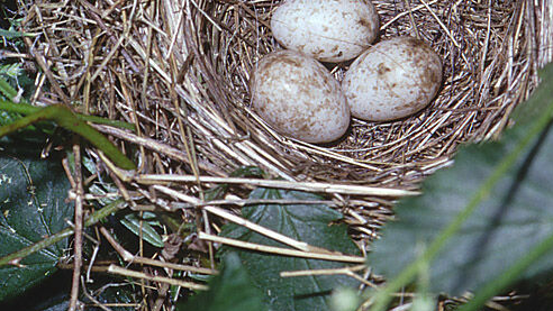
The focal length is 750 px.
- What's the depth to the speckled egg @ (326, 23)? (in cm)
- About 15.2 centimeters.
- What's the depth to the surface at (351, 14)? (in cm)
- About 15.4 centimeters.
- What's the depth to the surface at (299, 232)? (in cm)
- About 11.2 centimeters.
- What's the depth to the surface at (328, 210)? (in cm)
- About 11.3 centimeters.
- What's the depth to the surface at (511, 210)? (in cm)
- About 8.0 centimeters.
